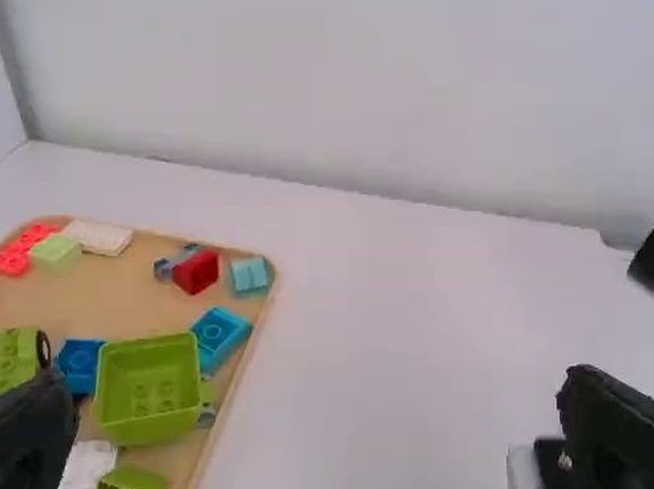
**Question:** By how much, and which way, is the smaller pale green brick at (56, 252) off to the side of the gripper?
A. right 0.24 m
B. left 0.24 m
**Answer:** B.

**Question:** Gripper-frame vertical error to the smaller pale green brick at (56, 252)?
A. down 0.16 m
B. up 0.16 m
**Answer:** A.

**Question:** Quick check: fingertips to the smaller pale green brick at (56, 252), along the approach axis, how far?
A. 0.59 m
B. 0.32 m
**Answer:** B.

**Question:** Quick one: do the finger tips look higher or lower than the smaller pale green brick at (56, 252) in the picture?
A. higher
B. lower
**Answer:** B.

